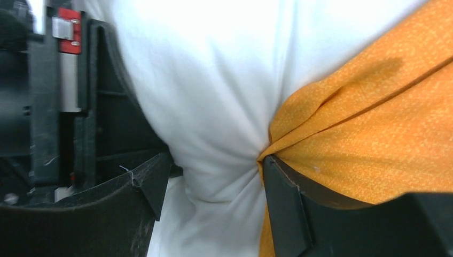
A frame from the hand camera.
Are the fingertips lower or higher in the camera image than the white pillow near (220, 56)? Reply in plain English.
In the camera image, the fingertips appear lower than the white pillow near (220, 56).
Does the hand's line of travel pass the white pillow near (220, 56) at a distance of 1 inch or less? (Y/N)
N
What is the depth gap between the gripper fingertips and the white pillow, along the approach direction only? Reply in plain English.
Approx. 0.8 inches.
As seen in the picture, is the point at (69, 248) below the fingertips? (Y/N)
Y.
